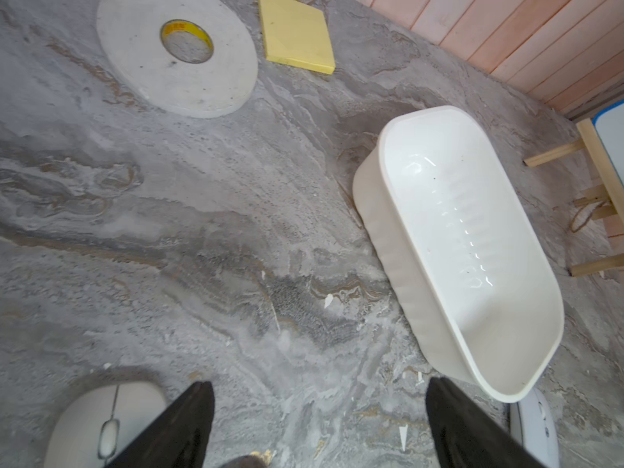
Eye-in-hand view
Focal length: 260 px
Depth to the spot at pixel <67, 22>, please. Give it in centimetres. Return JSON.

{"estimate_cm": 20.7}

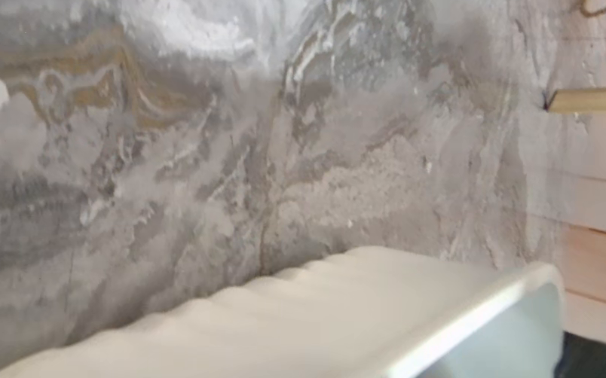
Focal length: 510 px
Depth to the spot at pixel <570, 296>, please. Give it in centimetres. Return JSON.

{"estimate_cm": 68.5}

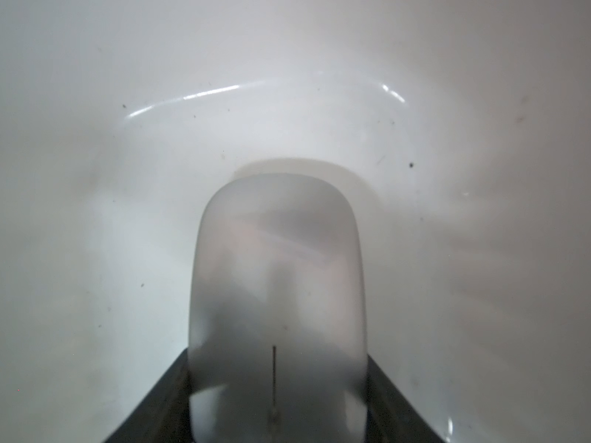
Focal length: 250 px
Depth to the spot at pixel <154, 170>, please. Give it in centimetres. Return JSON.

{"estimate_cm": 10.1}

